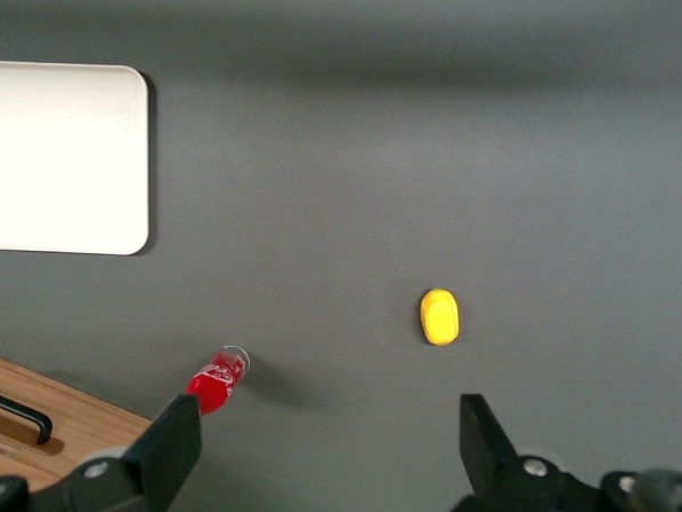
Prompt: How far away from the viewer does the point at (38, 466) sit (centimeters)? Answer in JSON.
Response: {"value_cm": 52.1}

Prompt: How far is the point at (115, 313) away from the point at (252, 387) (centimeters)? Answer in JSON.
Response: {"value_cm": 23.5}

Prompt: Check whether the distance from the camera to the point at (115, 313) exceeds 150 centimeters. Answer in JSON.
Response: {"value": false}

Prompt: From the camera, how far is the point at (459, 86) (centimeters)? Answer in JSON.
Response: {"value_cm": 61.0}

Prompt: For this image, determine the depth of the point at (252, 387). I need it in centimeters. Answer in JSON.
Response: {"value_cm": 67.3}

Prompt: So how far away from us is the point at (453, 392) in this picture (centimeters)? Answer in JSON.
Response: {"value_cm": 66.1}

